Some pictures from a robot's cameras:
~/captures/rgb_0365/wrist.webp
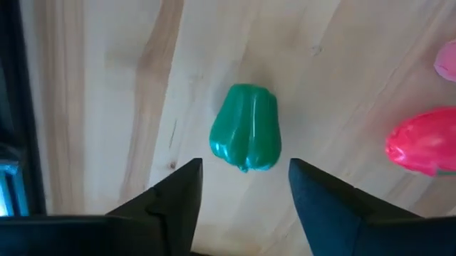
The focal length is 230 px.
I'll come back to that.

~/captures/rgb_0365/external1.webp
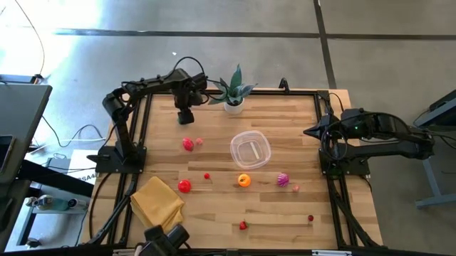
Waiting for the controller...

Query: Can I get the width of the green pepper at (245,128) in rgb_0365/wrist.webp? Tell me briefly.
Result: Close to 4.4 centimeters.
